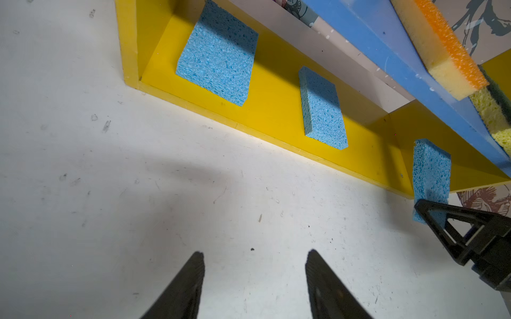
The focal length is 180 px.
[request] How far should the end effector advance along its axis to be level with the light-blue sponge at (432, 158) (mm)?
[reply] 183 mm
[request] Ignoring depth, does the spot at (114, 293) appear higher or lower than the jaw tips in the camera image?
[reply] lower
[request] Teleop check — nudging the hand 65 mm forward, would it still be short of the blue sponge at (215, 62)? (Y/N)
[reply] Y
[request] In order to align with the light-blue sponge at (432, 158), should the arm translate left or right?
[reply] right
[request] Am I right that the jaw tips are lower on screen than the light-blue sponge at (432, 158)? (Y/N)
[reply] Y
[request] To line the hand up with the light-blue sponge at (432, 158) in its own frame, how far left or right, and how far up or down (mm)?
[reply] right: 275 mm and down: 41 mm
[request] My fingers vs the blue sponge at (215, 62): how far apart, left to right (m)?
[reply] left: 0.042 m
